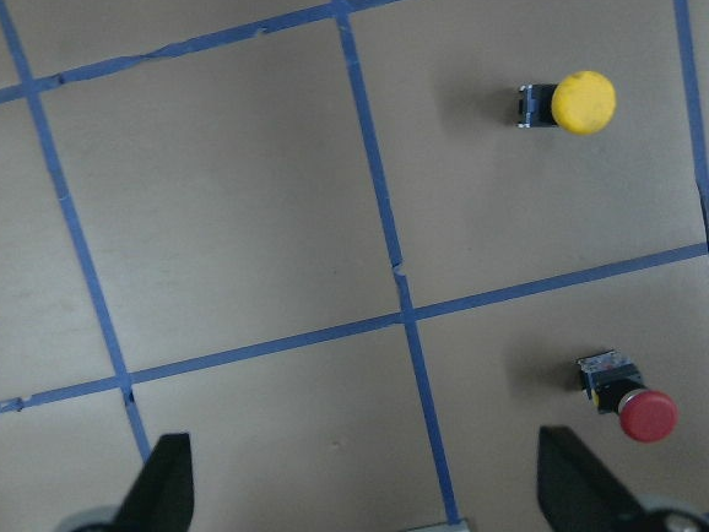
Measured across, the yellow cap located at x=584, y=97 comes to 3.7 cm.
